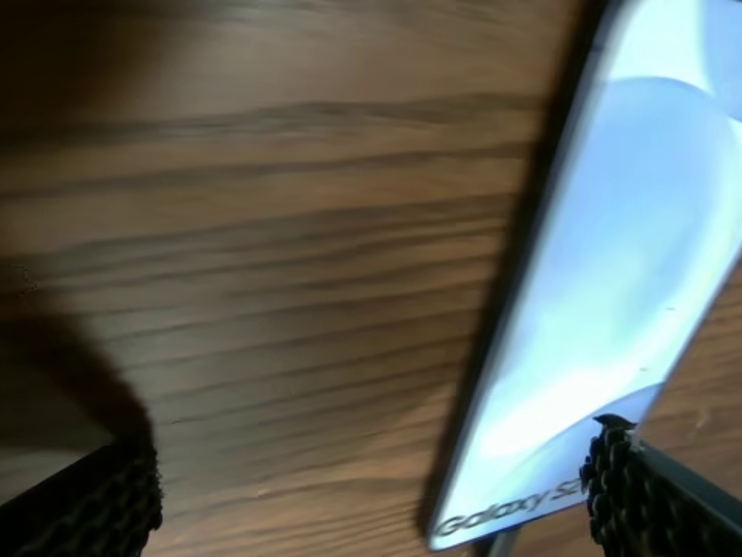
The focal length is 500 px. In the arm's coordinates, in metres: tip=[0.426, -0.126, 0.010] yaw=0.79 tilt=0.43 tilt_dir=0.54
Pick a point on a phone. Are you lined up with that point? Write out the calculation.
Phone: pixel (713, 78)
Spot straight below the gripper: (323, 399)
Error right in the image: about 0.075 m
Error up in the image: about 0.063 m
Image right, in the arm's axes = (cos(yaw), sin(yaw)) = (cos(0.79), sin(0.79)) = (0.704, 0.710)
Image up, in the arm's axes = (-sin(yaw), cos(yaw)) = (-0.710, 0.704)
Move = error right * image right + error up * image up = 0.075 * (0.704, 0.710) + 0.063 * (-0.710, 0.704) = (0.008, 0.098) m
New position = tip + move = (0.426, -0.126) + (0.008, 0.098) = (0.434, -0.028) m
Length of the move = sqrt(0.008^2 + 0.098^2) = 0.098 m
Lined up (within 0.02 m)? 0.098 >= 0.02, so no
